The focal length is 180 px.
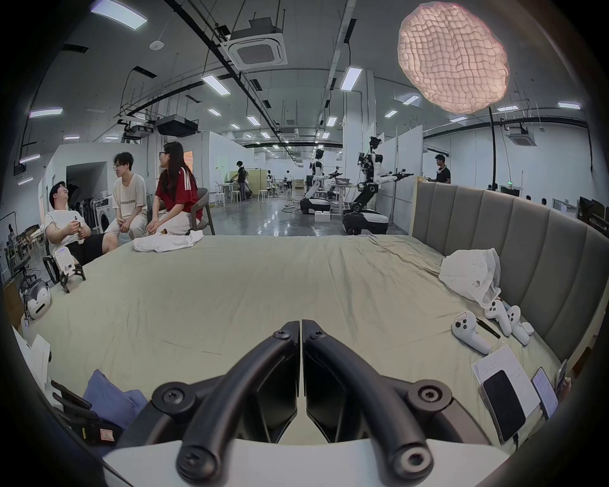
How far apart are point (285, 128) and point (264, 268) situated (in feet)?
25.35

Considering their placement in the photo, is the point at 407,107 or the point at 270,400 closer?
the point at 270,400

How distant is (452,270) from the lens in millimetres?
488

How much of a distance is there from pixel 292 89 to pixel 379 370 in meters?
7.60

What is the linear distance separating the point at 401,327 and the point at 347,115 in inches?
251.05

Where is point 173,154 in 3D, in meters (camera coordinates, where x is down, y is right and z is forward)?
(-0.709, -1.035, 1.060)

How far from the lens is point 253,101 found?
446.4 centimetres

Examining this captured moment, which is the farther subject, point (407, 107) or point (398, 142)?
point (407, 107)

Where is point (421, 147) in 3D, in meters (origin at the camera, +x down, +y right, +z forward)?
(-1.374, 1.648, 1.974)

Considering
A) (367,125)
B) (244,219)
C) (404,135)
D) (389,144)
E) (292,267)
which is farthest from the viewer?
(367,125)

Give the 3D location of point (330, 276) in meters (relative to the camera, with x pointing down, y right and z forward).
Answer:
(0.107, 0.085, 0.586)

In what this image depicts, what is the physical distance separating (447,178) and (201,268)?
4470 millimetres

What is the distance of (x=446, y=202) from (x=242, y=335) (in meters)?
0.97

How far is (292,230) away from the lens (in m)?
2.96

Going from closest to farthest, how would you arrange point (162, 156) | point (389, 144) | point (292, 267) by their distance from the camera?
point (292, 267) < point (162, 156) < point (389, 144)

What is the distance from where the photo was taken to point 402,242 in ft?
2.92

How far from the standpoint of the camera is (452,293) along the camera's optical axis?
1.445 ft

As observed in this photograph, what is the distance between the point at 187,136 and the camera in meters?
5.27

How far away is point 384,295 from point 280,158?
7.37 m

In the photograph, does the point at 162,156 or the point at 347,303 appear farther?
the point at 162,156

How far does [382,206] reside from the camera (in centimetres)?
373.7

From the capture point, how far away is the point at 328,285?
1.744 feet

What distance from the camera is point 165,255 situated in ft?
2.29
